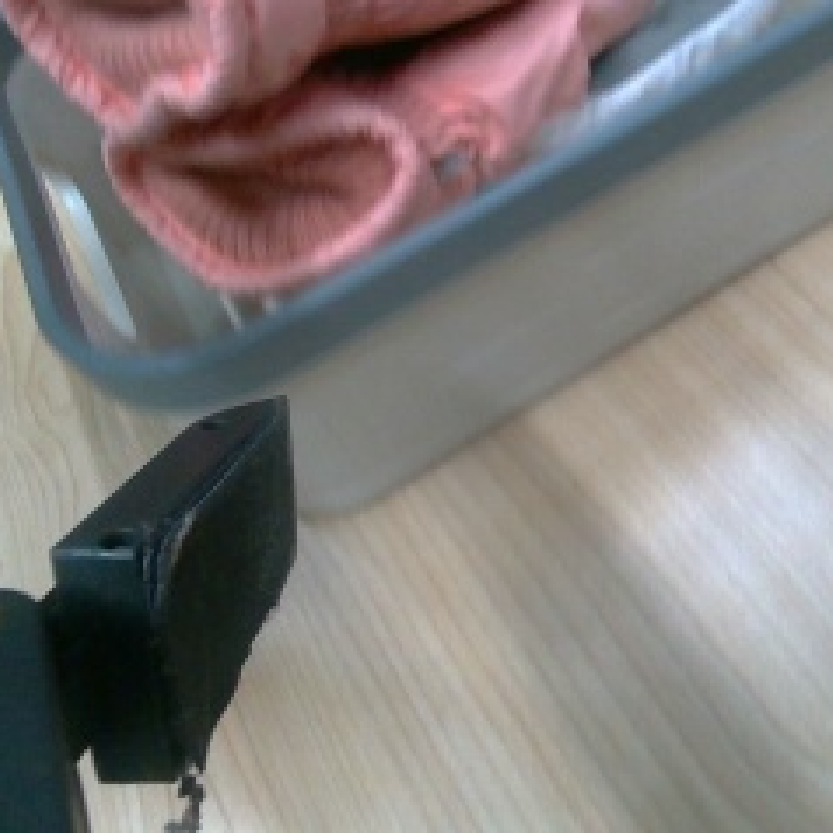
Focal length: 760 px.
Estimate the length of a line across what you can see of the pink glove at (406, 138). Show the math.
True span ≈ 12.2 cm
Opposite edges: (151, 232), (585, 74)
Span in pixels = √((585 − 151)² + (232 − 74)²) = 462 px
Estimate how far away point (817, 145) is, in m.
0.202
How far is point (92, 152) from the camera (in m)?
0.267
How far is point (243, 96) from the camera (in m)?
0.156
